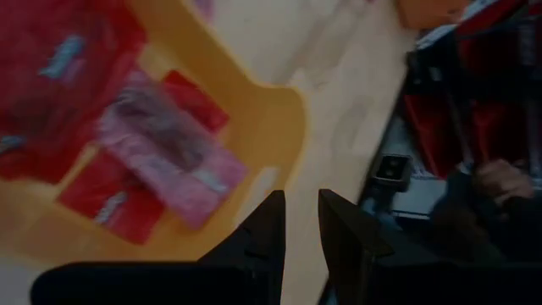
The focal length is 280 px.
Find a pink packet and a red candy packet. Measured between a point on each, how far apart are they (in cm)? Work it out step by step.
Pink packet: at (163, 144), depth ≈ 17.6 cm
Red candy packet: at (106, 194), depth ≈ 16.3 cm
Offset in the image plane ≈ 4.2 cm
Depth offset = 17.6 − 16.3 = 1.3 cm
Distance = √(offset in the image plane² + depth offset²) = √(4.2² + 1.3²) = 4.4 cm
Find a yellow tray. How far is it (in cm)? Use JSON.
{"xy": [47, 235], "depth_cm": 13.8}
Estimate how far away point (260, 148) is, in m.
0.200
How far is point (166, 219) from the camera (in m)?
0.187
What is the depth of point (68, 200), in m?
0.152
